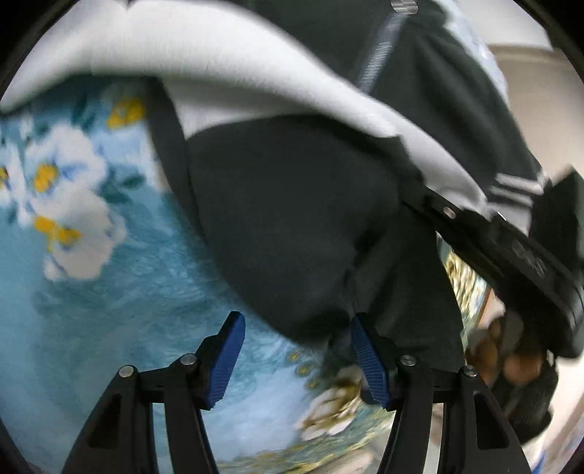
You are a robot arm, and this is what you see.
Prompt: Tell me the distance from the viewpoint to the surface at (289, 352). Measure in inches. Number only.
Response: 7.6

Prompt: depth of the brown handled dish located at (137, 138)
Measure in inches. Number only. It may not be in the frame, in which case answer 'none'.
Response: none

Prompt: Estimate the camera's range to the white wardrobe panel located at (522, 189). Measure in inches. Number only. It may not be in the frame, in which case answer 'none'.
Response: none

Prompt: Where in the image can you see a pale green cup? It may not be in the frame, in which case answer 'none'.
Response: none

